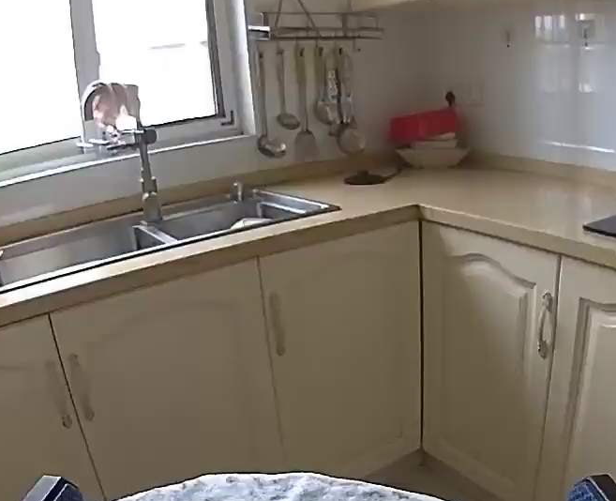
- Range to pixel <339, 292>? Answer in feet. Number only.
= 4.2
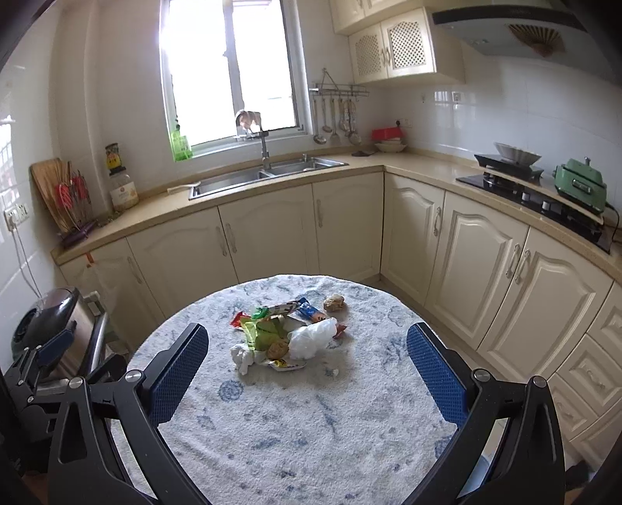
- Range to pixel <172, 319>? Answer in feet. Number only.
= 1.5
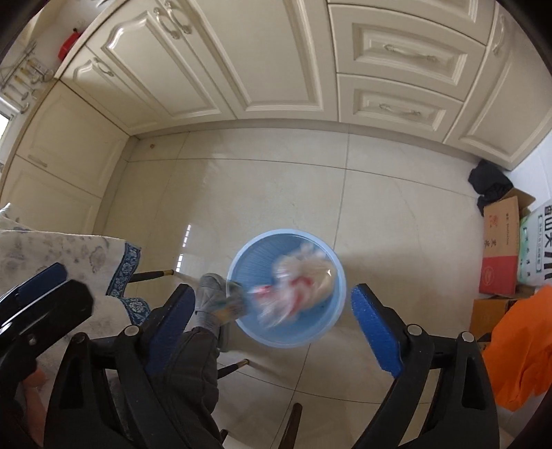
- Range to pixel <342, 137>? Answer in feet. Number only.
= 2.4
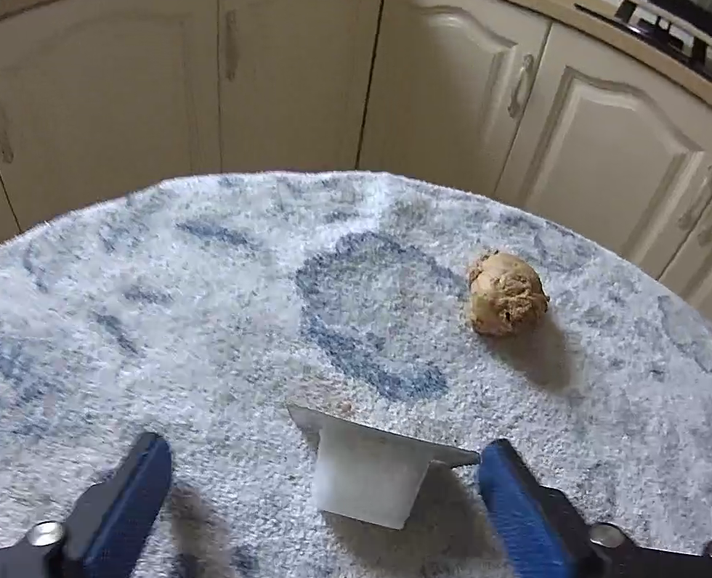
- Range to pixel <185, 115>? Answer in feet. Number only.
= 2.4
